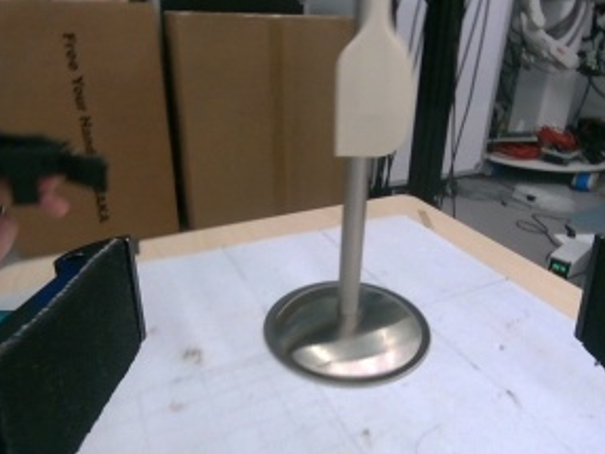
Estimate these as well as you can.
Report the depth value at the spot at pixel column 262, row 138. 1.90 m
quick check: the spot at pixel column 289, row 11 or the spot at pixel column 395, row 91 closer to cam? the spot at pixel column 395, row 91
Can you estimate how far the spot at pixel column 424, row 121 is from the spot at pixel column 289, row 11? 0.91 m
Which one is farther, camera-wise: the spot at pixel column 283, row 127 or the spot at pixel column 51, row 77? the spot at pixel column 283, row 127
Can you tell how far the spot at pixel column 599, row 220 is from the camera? 2.22 m
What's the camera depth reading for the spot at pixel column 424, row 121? 1.40 m
